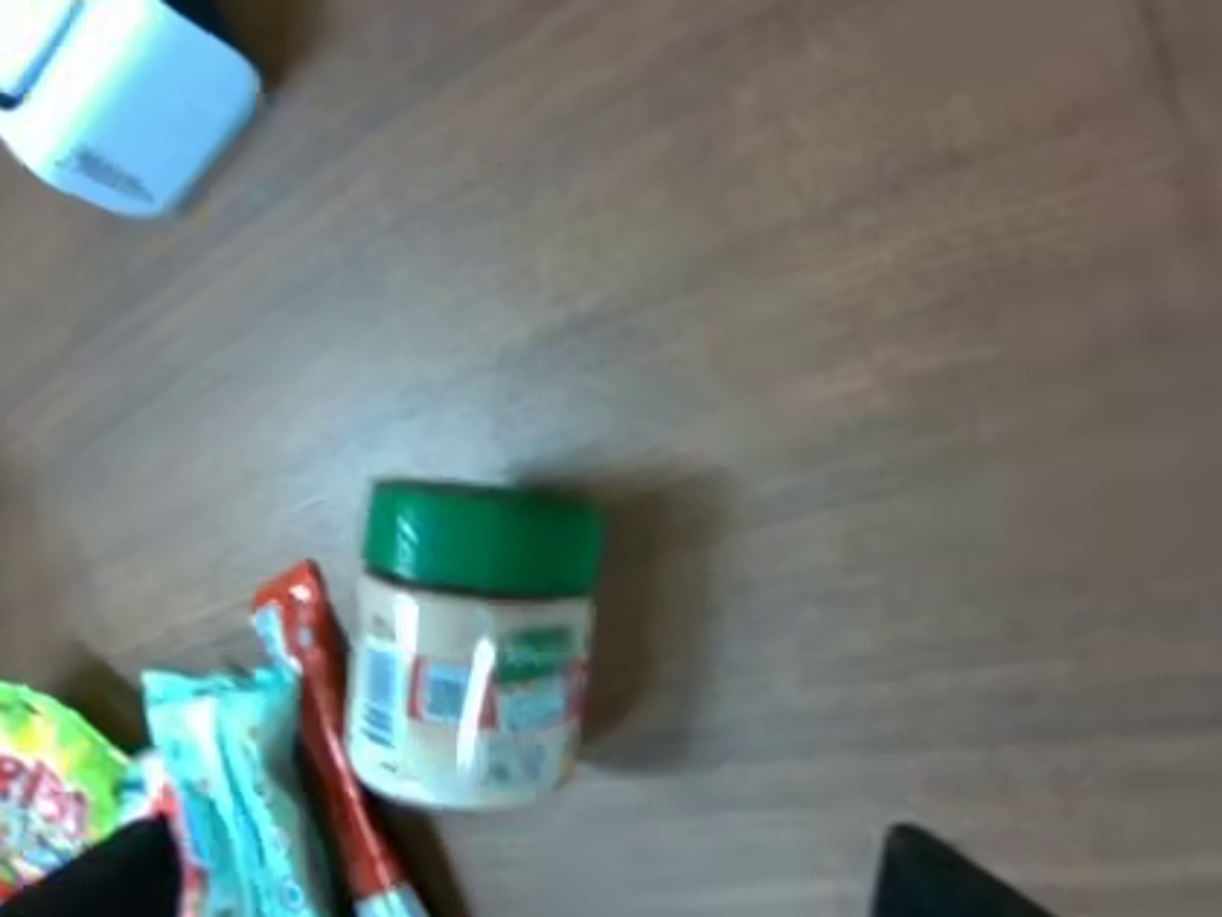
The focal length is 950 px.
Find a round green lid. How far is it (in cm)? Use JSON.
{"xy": [461, 537], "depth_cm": 23.8}
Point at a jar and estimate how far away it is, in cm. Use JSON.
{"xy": [472, 601], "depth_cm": 23.8}
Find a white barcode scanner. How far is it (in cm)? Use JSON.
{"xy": [112, 85], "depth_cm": 33.6}
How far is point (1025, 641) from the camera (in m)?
0.223
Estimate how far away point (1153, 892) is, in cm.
21.0
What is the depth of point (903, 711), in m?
0.239
